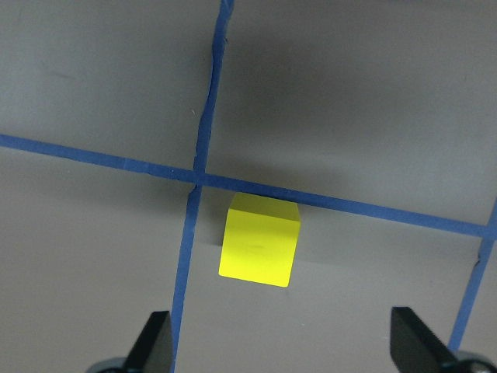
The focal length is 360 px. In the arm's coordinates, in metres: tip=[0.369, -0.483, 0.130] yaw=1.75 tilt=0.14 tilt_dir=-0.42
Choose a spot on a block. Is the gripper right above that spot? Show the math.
Block: pixel (259, 243)
Going straight down, the gripper lands at: (278, 248)
Gap right in the image ≈ -0.013 m
Gap up in the image ≈ 0.003 m
Image right, in the arm's axes = (cos(yaw), sin(yaw)) = (cos(1.75), sin(1.75)) = (-0.178, 0.984)
Image up, in the arm's axes = (-sin(yaw), cos(yaw)) = (-0.984, -0.178)
Move = gap right · image right + gap up · image up = -0.013 · (-0.178, 0.984) + 0.003 · (-0.984, -0.178) = (-0.001, -0.013) m
New position = tip + move = (0.369, -0.483) + (-0.001, -0.013) = (0.368, -0.496) m
Length of the move = √((-0.001)² + (-0.013)²) = 0.013 m
Lined up (within 0.02 m)? 0.013 < 0.02, so yes
